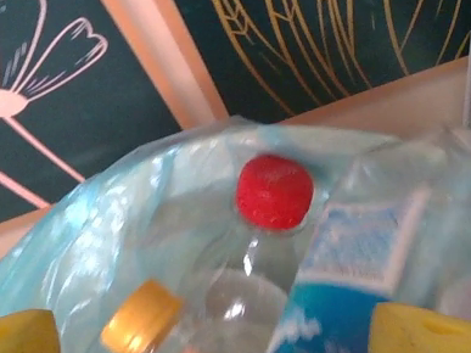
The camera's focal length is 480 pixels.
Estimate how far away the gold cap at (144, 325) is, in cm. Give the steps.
Actual size ~ 1.9 cm
Opposite edges: (120, 305), (162, 340)
Size in pixels = sqrt((162 - 120)**2 + (340 - 305)**2) = 55 px
Distance = focal length * actual size / size in pixels = 480 * 1.9 / 55 = 16.6 cm
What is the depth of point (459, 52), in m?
0.404
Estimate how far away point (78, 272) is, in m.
0.204
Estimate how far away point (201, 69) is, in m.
0.378
